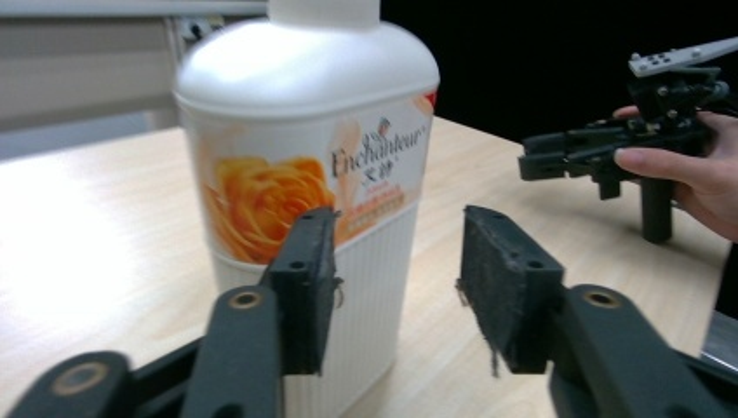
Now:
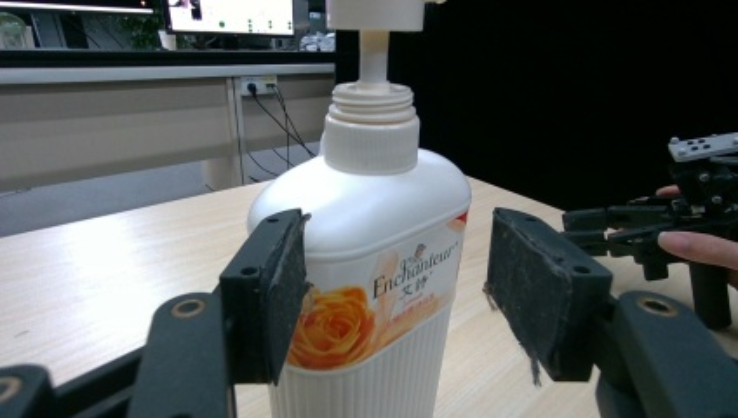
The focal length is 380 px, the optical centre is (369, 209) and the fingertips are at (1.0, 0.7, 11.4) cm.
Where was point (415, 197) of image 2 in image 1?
[377, 59]
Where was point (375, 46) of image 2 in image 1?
out of view
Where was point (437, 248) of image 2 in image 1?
[403, 128]
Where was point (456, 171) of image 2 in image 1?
[423, 45]
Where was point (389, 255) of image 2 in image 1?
[348, 124]
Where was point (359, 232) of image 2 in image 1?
[312, 89]
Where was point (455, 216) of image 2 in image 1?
[422, 93]
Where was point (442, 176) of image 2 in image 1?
[408, 44]
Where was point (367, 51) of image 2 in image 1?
out of view
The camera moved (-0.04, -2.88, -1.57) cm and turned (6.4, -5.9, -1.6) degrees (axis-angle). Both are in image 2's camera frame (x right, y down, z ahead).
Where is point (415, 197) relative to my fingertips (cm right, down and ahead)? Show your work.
Match in image 1: (377, 59)
Lens distortion: small
Without the rotation = (377, 59) rotated by (-6.4, 5.9, 1.6) degrees = (419, 106)
Parallax in y = 106 - 197 = -91 px
Pixels from centre = 106 - 209 = -103 px
Depth = (focal length · move down - pixels from centre · move ahead) / parallax = (380 · (-2.88) - (-103) · (-1.57)) / (-91) = (-1094.4 - 161.71) / (-91) = -1256.11 / (-91) = 13.8 cm
Right of the camera = (x - centre x) · depth / focal length = (415 - 369) · 13.8 / 380 = 1.7 cm
Down from the camera = (y - centre y) · depth / focal length = (197 - 209) · 13.8 / 380 = -0.4 cm
Offset = (right, down, depth) - fingertips = (1.7, -0.4, 13.8) - (1.0, 0.7, 11.4) = (0.7, -1.1, 2.4) cm
Between the fingers? no
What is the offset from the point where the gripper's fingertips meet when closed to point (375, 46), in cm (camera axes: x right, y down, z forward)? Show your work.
Match in image 1: out of view, so can't triangulate
Depth ≈ 12.3 cm
Right of the camera = (x - centre x) · depth / focal length = (375 - 369) · 12.3 / 380 = 0.2 cm
Down from the camera = (y - centre y) · depth / focal length = (46 - 209) · 12.3 / 380 = -5.3 cm
Offset = (right, down, depth) - fingertips = (0.2, -5.3, 12.3) - (1.0, 0.7, 11.4) = (-0.8, -6.0, 0.9) cm
Between the fingers? no
